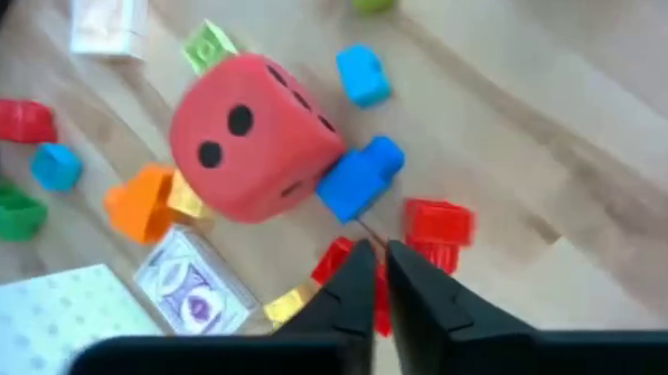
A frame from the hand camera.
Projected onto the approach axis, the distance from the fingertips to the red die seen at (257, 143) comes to one hundred four millimetres.
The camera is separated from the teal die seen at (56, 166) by three hundred thirty millimetres.
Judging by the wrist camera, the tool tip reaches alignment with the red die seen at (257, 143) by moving up.
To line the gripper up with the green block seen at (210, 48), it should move one hundred eighteen millimetres to the left and sixty-six millimetres up.
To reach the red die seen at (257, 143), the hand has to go left.
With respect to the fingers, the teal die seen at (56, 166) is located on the left.
